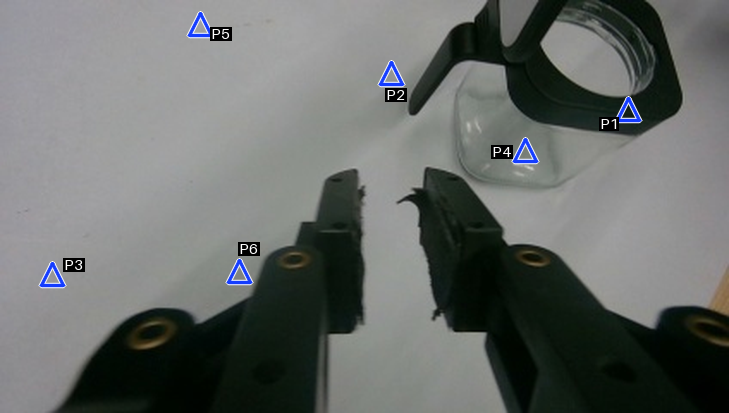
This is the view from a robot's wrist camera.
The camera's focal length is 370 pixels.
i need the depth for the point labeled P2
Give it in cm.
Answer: Around 24.5cm.
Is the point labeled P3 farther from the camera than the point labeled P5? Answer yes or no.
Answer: No.
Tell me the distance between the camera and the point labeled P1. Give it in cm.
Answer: It's roughly 15.3cm from the lens.
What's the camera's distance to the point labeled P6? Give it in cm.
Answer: 18.6cm.
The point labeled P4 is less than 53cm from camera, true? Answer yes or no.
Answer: Yes.
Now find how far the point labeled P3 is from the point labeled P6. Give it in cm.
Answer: Around 8.5cm, point to point.
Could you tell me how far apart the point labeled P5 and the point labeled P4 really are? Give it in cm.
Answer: Roughly 22.2cm in a straight line.
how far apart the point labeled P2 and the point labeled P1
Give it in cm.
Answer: Around 13.8cm, point to point.
